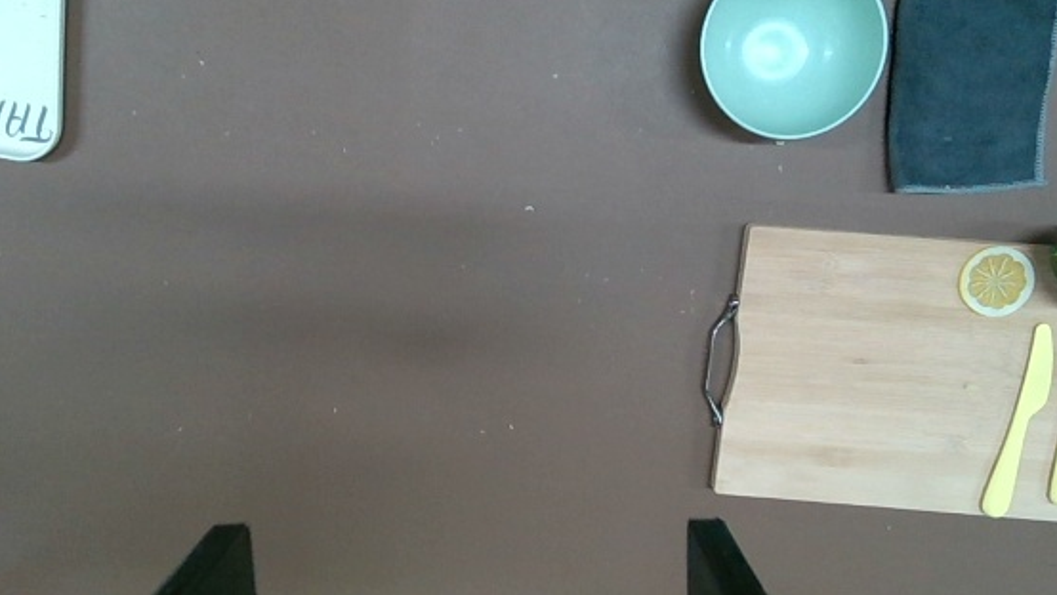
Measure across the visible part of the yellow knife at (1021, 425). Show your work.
Real span ≈ 16.3 cm
Edge pixels: (993, 516), (1050, 334)
Span in the image = √((1050 − 993)² + (516 − 334)²) = 191 px
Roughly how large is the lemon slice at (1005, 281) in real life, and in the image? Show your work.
Real span ≈ 5.9 cm
Edge pixels: (960, 281), (1035, 281)
Span in the image = 1035 − 960 = 75 px
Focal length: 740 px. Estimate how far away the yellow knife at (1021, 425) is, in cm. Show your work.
Depth = focal length × real span / span in the image = 740 × 16.3 / 191 = 63.2 cm
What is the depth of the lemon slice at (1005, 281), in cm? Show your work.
Depth = focal length × real span / span in the image = 740 × 5.9 / 75 = 58.2 cm
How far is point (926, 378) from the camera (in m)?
0.610
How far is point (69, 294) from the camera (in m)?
0.641
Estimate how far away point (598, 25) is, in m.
0.579
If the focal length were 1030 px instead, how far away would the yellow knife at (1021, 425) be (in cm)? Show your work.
Depth = focal length × real span / span in the image = 1030 × 16.3 / 191 = 87.9 cm
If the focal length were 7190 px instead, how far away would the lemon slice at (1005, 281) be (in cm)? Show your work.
Depth = focal length × real span / span in the image = 7190 × 5.9 / 75 = 565.6 cm
